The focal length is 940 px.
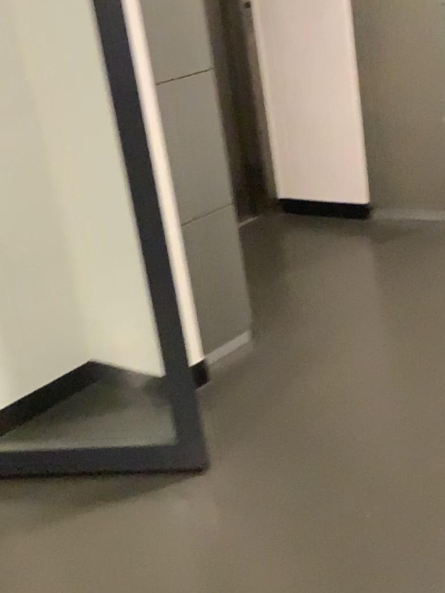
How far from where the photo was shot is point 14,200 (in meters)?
3.31

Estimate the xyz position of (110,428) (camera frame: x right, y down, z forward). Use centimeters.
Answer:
(-38, 46, 324)

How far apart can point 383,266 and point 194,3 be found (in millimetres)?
1562

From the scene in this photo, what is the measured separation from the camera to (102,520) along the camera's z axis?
2.69 metres

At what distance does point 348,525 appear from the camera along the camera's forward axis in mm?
2472

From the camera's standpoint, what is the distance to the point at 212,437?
3.04 metres

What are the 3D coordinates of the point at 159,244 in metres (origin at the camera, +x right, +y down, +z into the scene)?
(-0.19, -0.15, 2.77)

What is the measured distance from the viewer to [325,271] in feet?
14.4

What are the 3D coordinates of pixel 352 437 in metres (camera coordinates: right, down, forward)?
(0.40, 0.44, 2.89)

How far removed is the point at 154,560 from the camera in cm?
247

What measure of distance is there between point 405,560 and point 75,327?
1.67 meters

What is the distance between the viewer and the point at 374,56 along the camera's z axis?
4869 millimetres

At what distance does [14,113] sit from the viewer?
3.25 m

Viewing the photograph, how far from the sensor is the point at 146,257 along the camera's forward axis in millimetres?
2777
